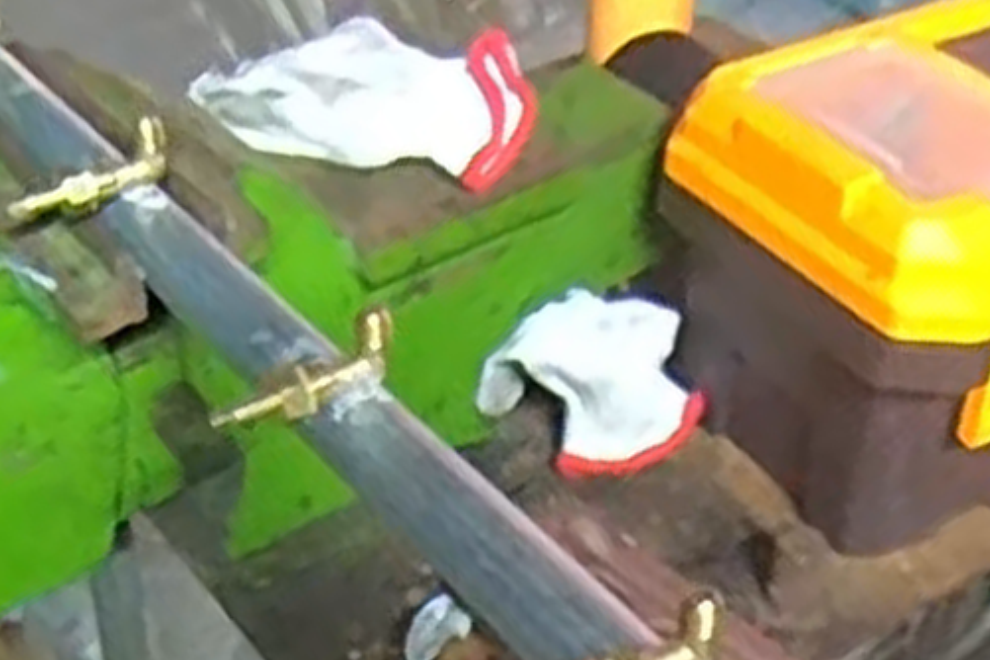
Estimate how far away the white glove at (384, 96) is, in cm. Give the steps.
Edges: (196, 78), (529, 140)
Physical size ~ 16.9 cm
Size in pixels = sqrt((529 - 196)**2 + (140 - 78)**2) = 339 px
Focal length ~ 1600 px
Depth = focal length * physical size / size in pixels = 1600 * 16.9 / 339 = 79.8 cm
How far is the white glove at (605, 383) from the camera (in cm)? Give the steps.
Edges: (475, 402), (705, 402)
Physical size ~ 12.4 cm
Size in pixels = 705 - 475 = 230 px
Depth = focal length * physical size / size in pixels = 1600 * 12.4 / 230 = 86.3 cm
